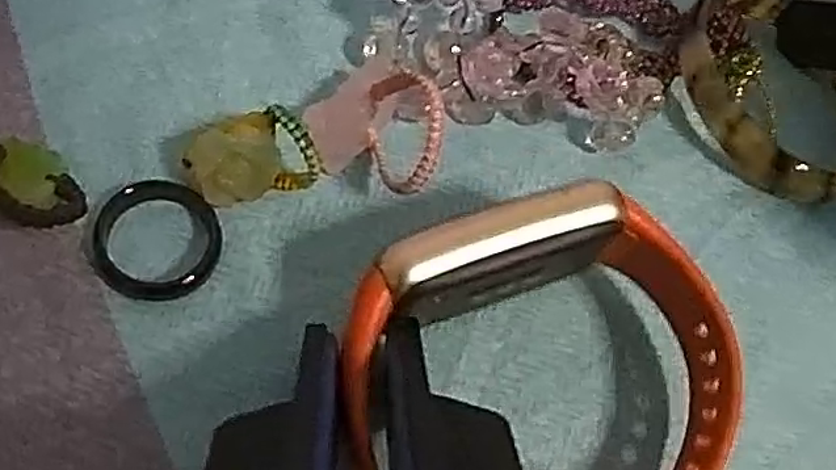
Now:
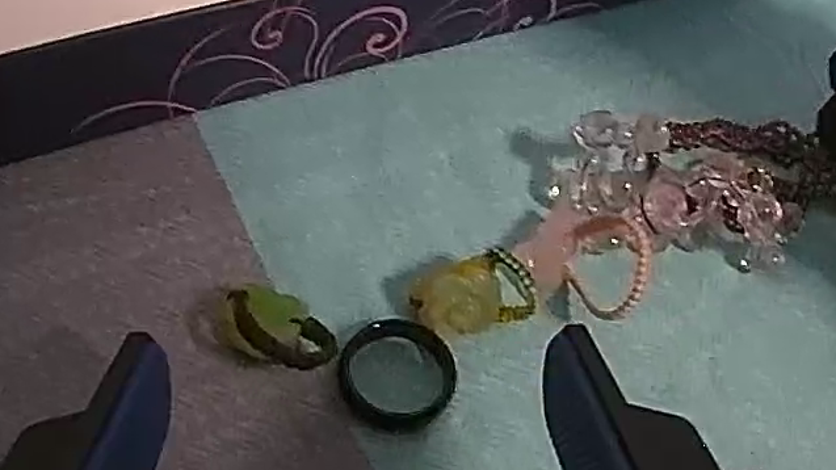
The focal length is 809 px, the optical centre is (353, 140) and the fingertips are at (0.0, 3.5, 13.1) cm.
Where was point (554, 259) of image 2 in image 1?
[350, 122]
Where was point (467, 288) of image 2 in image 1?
[235, 147]
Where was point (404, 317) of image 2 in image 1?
[174, 179]
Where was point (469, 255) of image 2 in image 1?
[247, 112]
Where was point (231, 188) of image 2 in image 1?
[22, 42]
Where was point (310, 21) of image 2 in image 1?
out of view
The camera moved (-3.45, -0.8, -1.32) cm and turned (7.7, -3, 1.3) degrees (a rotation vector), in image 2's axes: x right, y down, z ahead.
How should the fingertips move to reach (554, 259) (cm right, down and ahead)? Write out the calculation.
Match in image 1: (350, 122)
Lens distortion: small
Corrected for the turn = (350, 122) rotated by (-7.7, 3, -1.3) degrees = (393, 231)
Shift in x = 393 - 554 = -161 px
Pixels from centre = 393 - 353 = 40 px
Depth = (focal length · move right - pixels from centre · move ahead) / shift = (809 · (-3.45) - 40 · (-1.32)) / (-161) = (-2791.05 - (-52.8)) / (-161) = -2738.25 / (-161) = 17.0 cm
Right of the camera = (x - centre x) · depth / focal length = (554 - 353) · 17.0 / 809 = 4.2 cm
Down from the camera = (y - centre y) · depth / focal length = (259 - 140) · 17.0 / 809 = 2.5 cm
Offset = (right, down, depth) - fingertips = (4.2, 2.5, 17.0) - (0.0, 3.5, 13.1) = (4.2, -1.0, 3.9) cm
If I closed now, would that point be between the fingertips? no
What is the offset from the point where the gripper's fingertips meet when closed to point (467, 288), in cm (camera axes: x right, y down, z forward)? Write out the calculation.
Match in image 1: (235, 147)
Lens distortion: small
Corrected for the turn = (235, 147) rotated by (-7.7, 3, -1.3) degrees = (278, 258)
Shift in x = 278 - 467 = -189 px
Pixels from centre = 278 - 353 = -75 px
Depth = (focal length · move right - pixels from centre · move ahead) / shift = (809 · (-3.45) - (-75) · (-1.32)) / (-189) = (-2791.05 - 99) / (-189) = -2890.05 / (-189) = 15.3 cm
Right of the camera = (x - centre x) · depth / focal length = (467 - 353) · 15.3 / 809 = 2.2 cm
Down from the camera = (y - centre y) · depth / focal length = (288 - 140) · 15.3 / 809 = 2.8 cm
Offset = (right, down, depth) - fingertips = (2.2, 2.8, 15.3) - (0.0, 3.5, 13.1) = (2.2, -0.7, 2.2) cm
If I closed now, would that point be between the fingertips? no
